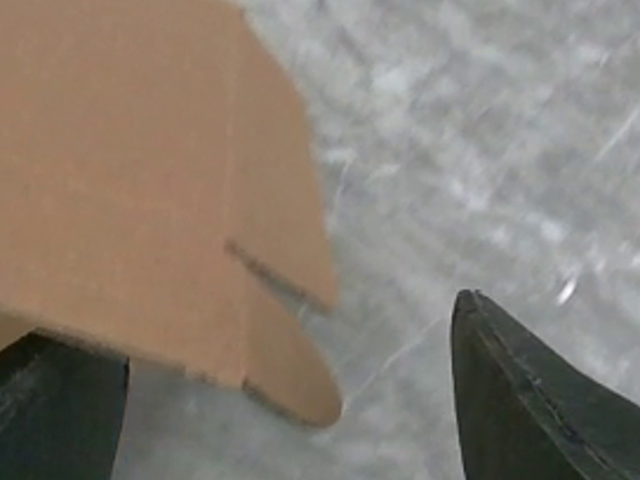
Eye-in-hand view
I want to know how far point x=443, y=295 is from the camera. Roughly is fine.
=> 0.28 meters.
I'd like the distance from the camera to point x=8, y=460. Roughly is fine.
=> 0.09 meters.
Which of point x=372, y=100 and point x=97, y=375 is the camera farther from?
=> Point x=372, y=100.
